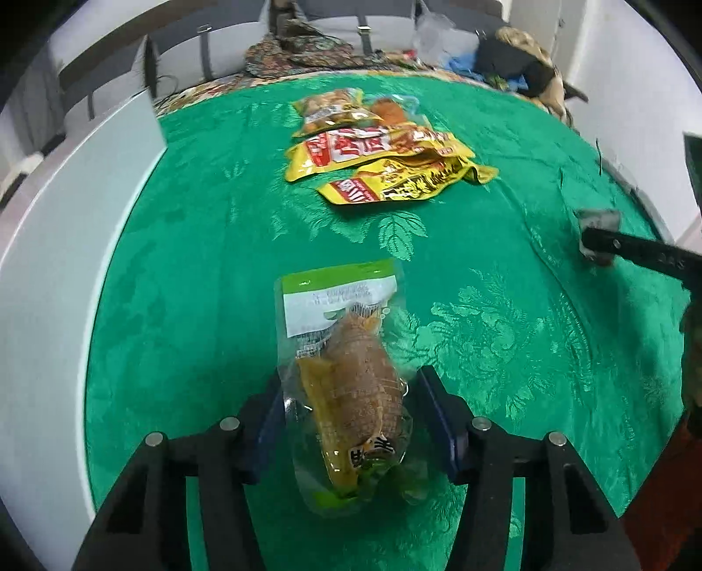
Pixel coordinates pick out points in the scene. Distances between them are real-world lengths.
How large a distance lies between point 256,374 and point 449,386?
3.86 inches

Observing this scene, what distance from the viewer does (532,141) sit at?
0.299 m

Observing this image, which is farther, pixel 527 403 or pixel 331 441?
pixel 527 403

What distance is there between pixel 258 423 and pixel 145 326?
124 mm

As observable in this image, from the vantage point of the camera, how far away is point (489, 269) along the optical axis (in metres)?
0.164

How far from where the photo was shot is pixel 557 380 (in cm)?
12.6

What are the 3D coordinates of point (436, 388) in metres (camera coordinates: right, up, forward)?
(0.031, -0.033, 0.096)

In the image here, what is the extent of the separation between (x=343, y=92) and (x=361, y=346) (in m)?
0.319

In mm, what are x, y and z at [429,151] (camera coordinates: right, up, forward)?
(63, 128, 198)

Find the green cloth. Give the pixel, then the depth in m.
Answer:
[198,263], 0.162 m

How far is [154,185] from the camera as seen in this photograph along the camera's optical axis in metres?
0.216

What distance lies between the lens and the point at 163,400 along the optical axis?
11.6 cm

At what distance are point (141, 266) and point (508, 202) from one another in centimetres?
31.2

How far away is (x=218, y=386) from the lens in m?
0.124

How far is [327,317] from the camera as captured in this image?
0.145m

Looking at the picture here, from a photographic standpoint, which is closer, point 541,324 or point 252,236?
point 541,324

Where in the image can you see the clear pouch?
[347,383]

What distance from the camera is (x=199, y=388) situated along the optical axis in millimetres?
122

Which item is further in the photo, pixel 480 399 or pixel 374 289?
pixel 374 289
